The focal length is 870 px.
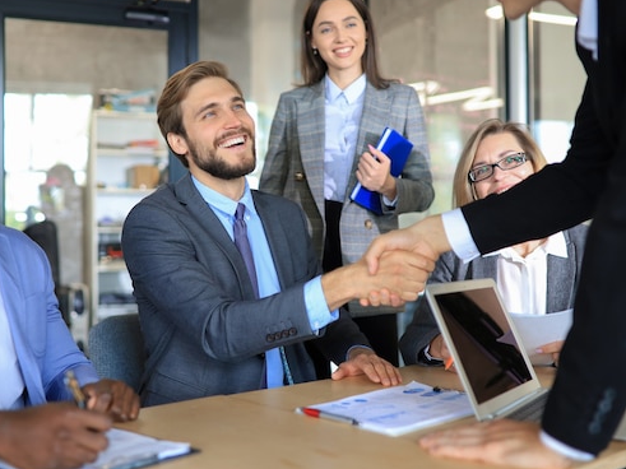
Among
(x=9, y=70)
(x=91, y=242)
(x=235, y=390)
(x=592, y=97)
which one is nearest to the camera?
(x=592, y=97)

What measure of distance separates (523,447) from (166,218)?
1.35 meters

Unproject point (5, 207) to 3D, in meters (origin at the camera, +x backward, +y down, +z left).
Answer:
(-5.32, -0.17, 1.90)

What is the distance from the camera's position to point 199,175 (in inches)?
106

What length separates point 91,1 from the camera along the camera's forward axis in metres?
5.36

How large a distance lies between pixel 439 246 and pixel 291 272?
731mm

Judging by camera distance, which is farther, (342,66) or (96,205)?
(96,205)

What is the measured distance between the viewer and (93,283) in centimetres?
645

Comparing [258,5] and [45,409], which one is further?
[258,5]

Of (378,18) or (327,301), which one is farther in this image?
(378,18)

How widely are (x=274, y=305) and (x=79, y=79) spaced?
15.0 feet

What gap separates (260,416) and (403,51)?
5016 millimetres

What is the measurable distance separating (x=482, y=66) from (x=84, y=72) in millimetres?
3000

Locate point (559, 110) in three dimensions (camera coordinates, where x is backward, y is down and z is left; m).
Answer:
(-6.64, -0.95, -1.88)

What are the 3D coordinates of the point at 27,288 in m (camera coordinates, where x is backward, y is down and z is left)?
(-1.94, 0.12, 0.64)

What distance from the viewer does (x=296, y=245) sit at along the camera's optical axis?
2680mm

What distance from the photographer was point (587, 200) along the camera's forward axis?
1829mm

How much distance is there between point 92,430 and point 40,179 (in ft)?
15.0

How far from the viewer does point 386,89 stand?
11.6 feet

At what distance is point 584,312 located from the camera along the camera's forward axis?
4.00 feet

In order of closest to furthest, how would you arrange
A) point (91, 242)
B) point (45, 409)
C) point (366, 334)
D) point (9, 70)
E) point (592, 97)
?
point (45, 409) → point (592, 97) → point (366, 334) → point (9, 70) → point (91, 242)

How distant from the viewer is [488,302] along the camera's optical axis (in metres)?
1.87

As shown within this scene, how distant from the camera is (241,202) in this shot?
103 inches
